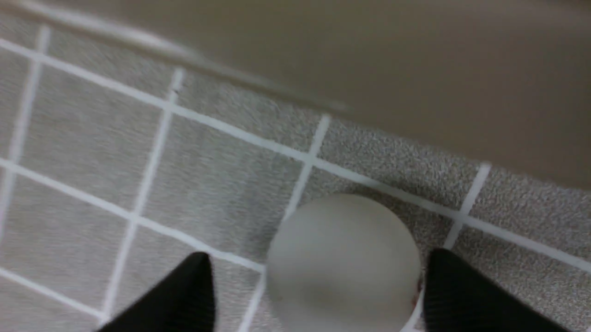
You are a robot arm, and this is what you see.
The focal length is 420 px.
**Can you tell how far the point at (132, 70) is from the camera in cm?**
About 14.6 centimeters from the camera.

**Tell me if the point at (334, 116) is beyond 20 centimeters from the camera. Return a boolean.**
false

**Report the depth value at the point at (304, 236). Use cm.**
The depth is 10.6 centimeters.

**Estimate the camera's range to the point at (286, 23). Use cm.**
Roughly 13.6 centimeters from the viewpoint.

